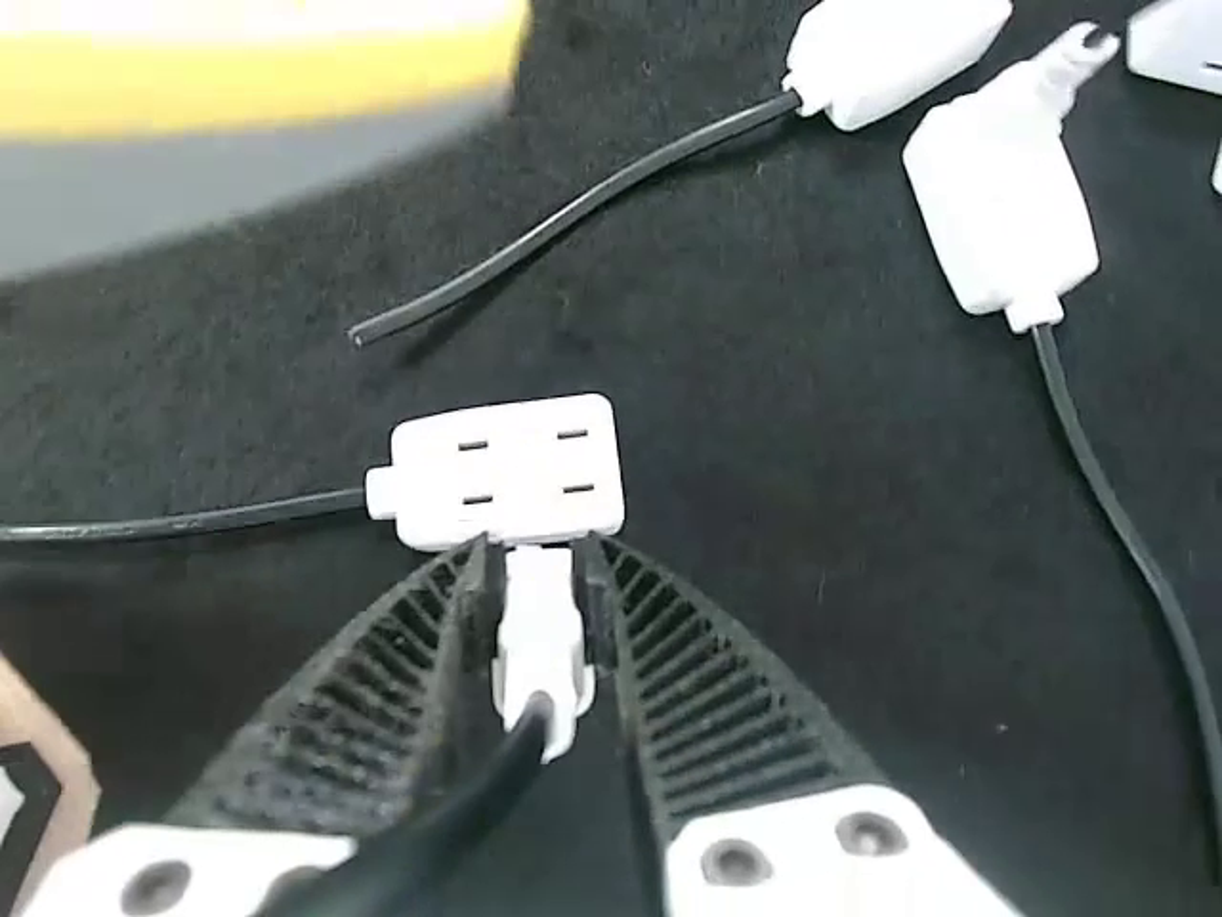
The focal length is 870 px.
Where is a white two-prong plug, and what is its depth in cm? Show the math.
Pixel: (539, 650)
Edge pixels: (497, 654), (583, 654)
Apparent span = 583 - 497 = 86 px
Actual span ≈ 1.2 cm
Distance from the camera = focal length * actual span / apparent span = 870 * 1.2 / 86 = 12.1 cm
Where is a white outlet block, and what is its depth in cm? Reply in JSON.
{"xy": [508, 469], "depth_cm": 18.2}
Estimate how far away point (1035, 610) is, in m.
0.197
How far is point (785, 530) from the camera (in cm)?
20.1
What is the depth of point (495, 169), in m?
0.222
